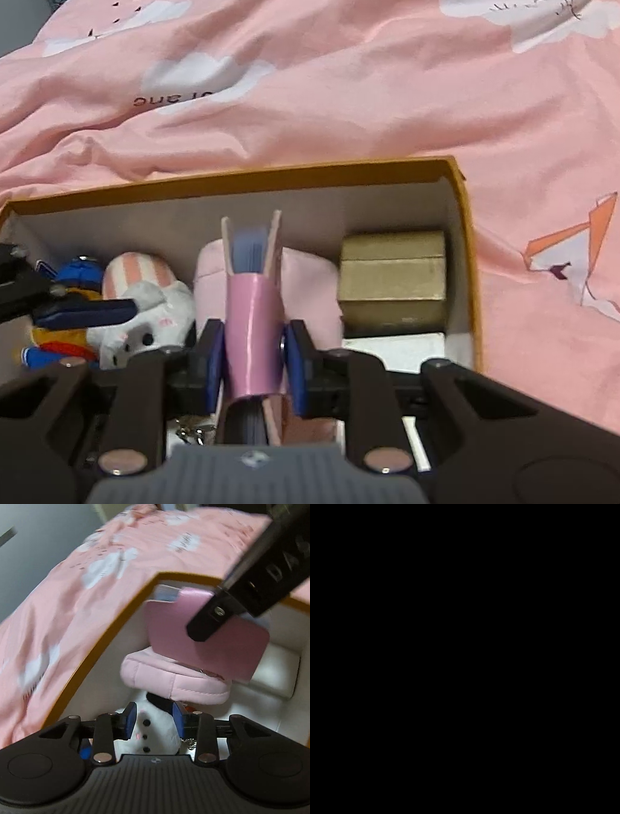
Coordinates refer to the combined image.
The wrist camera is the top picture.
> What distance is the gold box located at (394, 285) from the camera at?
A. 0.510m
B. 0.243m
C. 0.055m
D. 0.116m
B
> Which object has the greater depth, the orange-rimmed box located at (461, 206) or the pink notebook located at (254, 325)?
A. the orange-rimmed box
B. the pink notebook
A
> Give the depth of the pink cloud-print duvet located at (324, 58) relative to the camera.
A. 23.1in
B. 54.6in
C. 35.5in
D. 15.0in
D
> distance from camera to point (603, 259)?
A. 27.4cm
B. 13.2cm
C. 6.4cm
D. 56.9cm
A
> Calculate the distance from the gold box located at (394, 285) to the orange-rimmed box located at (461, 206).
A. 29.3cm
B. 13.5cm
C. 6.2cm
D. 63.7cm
C
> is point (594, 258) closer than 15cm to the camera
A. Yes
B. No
B
